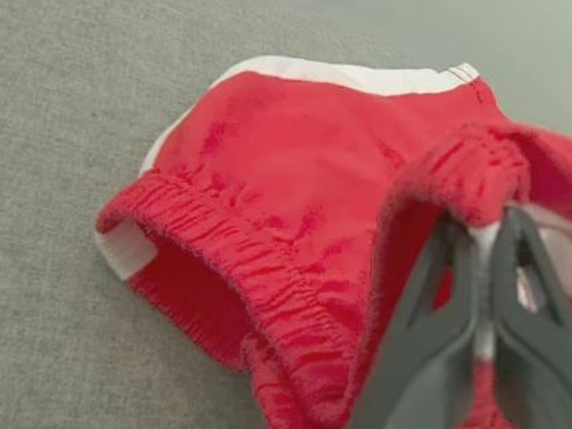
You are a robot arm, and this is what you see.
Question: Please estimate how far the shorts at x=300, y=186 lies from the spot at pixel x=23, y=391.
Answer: about 10 cm

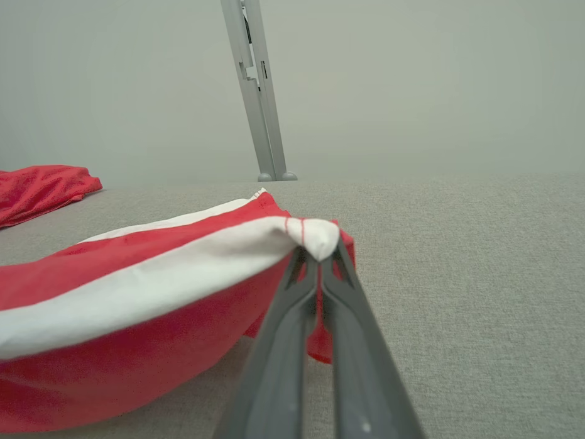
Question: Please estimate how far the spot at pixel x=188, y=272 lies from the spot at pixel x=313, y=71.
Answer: about 65 cm

